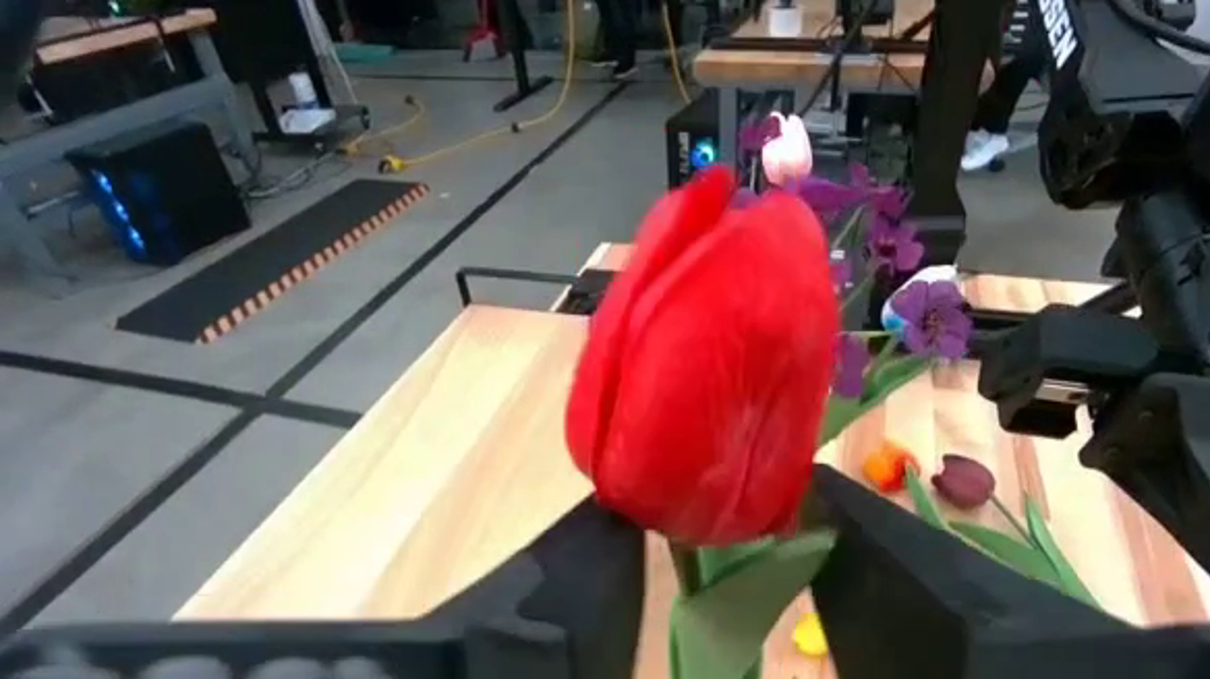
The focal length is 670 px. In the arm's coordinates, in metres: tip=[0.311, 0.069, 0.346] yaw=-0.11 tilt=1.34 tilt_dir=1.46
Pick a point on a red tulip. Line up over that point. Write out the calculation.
Red tulip: pixel (705, 373)
Spot straight below the gripper: (729, 495)
Gap right in the image ≈ -0.005 m
Gap up in the image ≈ -0.014 m (as if seen from straight overhead; perspective puts the point's pixel above the landing spot)
Image right, in the arm's axes = (cos(yaw), sin(yaw)) = (cos(-0.11), sin(-0.11)) = (0.994, -0.110)
Image up, in the arm's axes = (-sin(yaw), cos(yaw)) = (0.110, 0.994)
Move = gap right × image right + gap up × image up = -0.005 × (0.994, -0.110) + (-0.014) × (0.110, 0.994) = (-0.007, -0.013) m
Goal = tip + move = (0.311, 0.069) + (-0.007, -0.013) = (0.304, 0.056) m
Distance to move = √((-0.007)² + (-0.013)²) = 0.015 m
Lined up before the move (within 0.02 m)? 0.015 < 0.02, so yes
